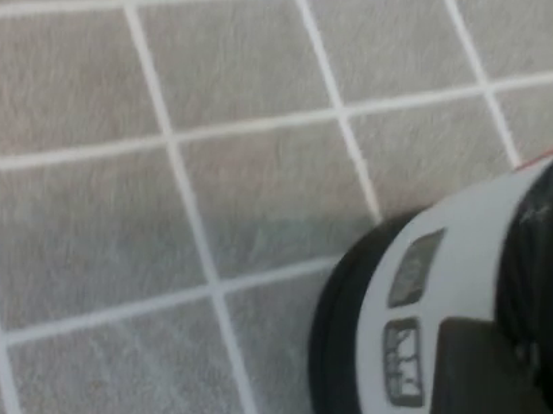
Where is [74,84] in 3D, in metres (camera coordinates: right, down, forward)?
(-0.048, -0.029, 0.196)

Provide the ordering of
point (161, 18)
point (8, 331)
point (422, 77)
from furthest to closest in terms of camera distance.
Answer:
1. point (422, 77)
2. point (161, 18)
3. point (8, 331)

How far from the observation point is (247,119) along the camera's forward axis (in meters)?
0.208

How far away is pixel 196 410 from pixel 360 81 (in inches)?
3.90

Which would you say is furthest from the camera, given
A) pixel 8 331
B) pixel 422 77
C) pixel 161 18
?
pixel 422 77

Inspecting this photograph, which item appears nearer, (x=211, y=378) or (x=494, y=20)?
(x=211, y=378)

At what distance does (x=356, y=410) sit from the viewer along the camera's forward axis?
0.527ft

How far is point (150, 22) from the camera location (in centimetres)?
20.9

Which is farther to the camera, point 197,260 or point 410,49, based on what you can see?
point 410,49

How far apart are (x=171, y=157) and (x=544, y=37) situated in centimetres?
12.5

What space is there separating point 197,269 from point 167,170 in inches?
0.99

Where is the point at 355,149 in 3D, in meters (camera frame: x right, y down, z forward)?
(0.021, -0.015, 0.216)

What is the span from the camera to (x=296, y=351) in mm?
192

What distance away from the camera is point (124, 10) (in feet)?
0.681

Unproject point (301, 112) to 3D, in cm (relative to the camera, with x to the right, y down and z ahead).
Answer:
(0.7, -2.5, 21.4)

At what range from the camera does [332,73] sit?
22.1cm

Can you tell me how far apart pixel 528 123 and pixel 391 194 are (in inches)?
2.07

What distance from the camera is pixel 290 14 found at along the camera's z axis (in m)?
0.224

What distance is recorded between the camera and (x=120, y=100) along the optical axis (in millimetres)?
199

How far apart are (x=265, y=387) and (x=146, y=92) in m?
0.077

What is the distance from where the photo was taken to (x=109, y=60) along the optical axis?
202 millimetres

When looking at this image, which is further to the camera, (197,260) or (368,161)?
(368,161)

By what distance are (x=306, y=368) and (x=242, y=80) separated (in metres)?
0.075
